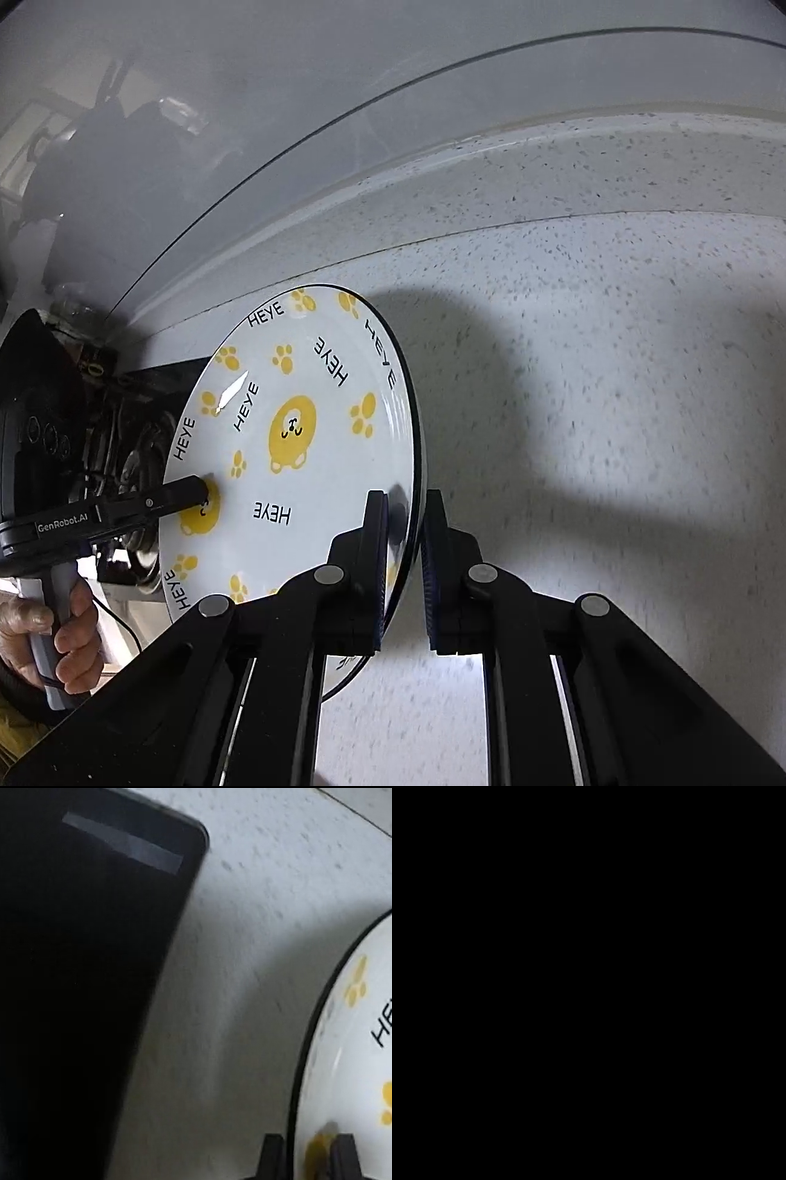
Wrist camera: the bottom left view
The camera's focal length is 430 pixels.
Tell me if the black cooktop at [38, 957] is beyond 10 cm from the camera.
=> Yes.
